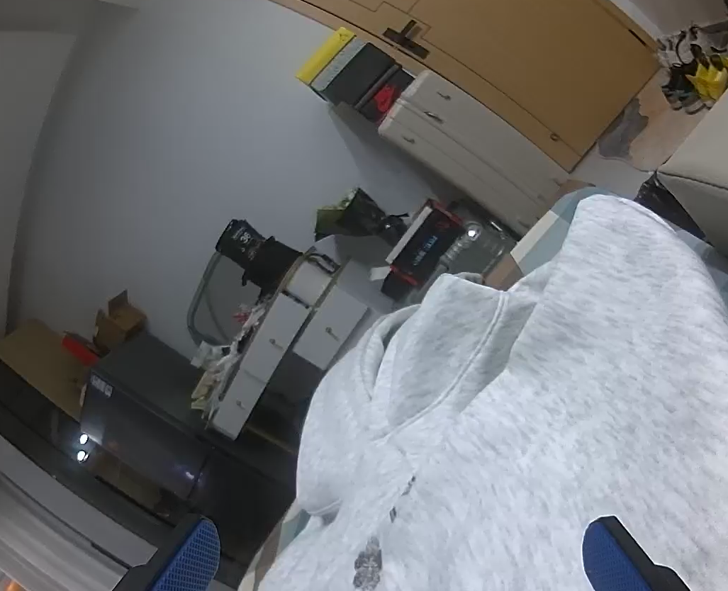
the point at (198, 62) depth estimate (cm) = 171
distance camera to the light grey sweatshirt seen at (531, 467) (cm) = 17
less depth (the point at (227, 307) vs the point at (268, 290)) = point at (268, 290)
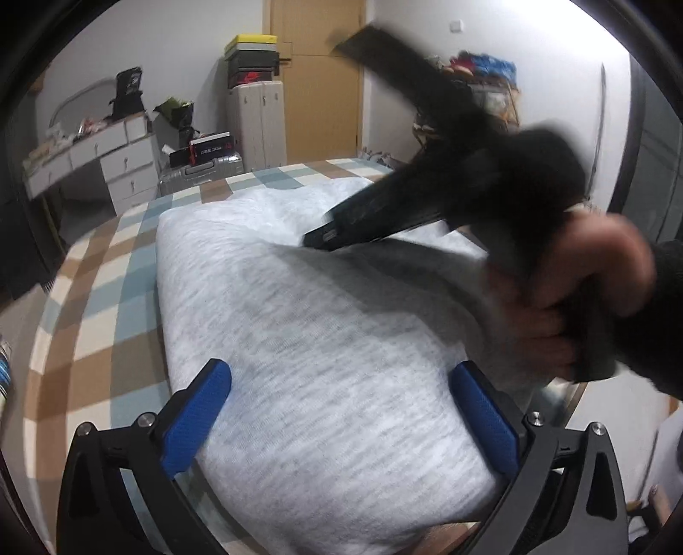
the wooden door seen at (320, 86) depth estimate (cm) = 165
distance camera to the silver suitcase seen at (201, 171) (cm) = 108
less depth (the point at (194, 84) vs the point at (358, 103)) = point at (194, 84)
